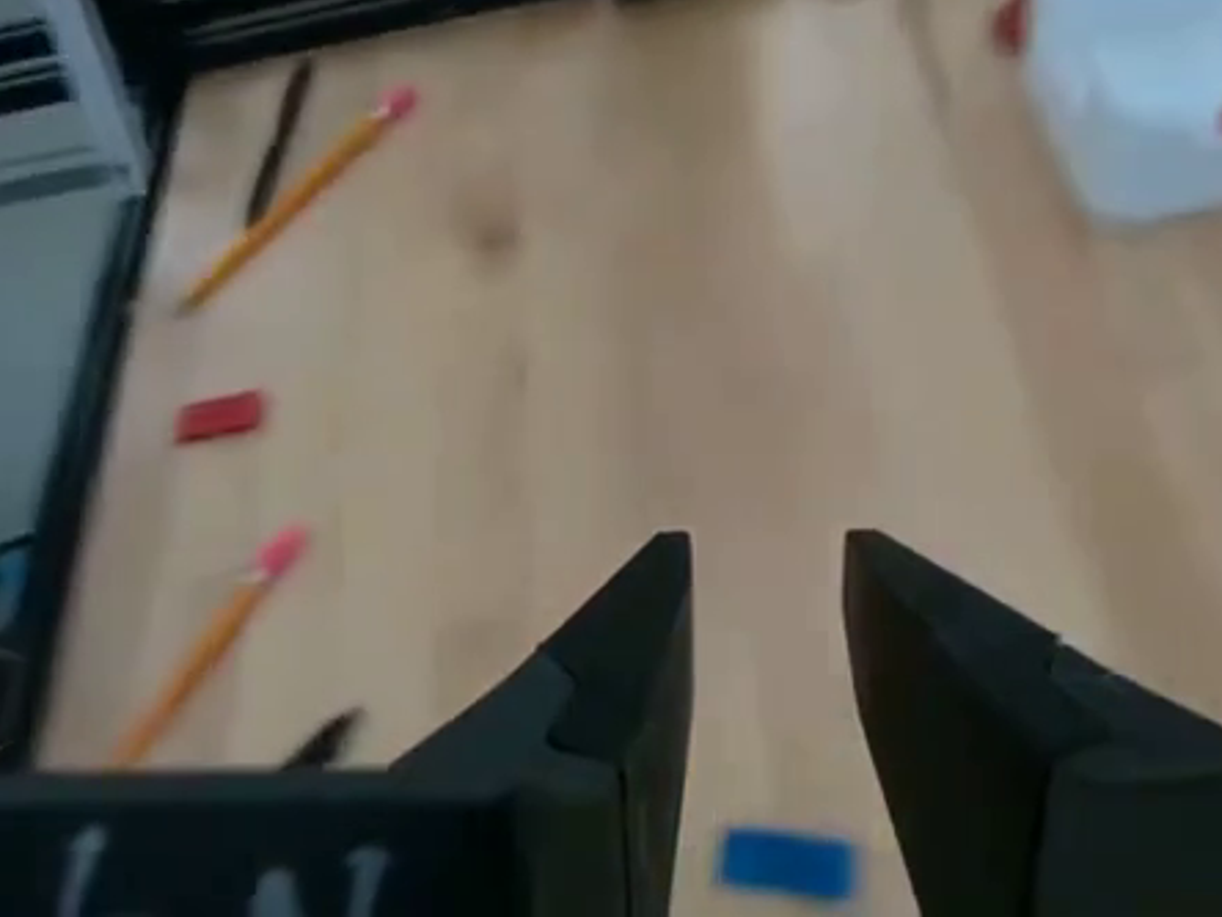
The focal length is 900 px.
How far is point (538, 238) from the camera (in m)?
0.501
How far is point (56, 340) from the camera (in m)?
0.555
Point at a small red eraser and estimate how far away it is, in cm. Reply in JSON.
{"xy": [221, 417], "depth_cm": 47.0}
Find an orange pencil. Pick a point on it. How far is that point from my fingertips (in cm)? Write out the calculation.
Where the fingertips would meet: pixel (781, 570), depth ≈ 10.9 cm
Orange pencil: pixel (400, 103), depth ≈ 56.8 cm
Forward = object depth − fingertip depth = 56.8 − 10.9 = 45.9 cm
Right of the fingertips ≈ -19.8 cm
Down from the fingertips ≈ -21.9 cm
Total distance = √(forward² + right² + down²) = √(45.9² + (-19.8)² + (-21.9)²) = 54.6 cm
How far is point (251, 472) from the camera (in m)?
0.457
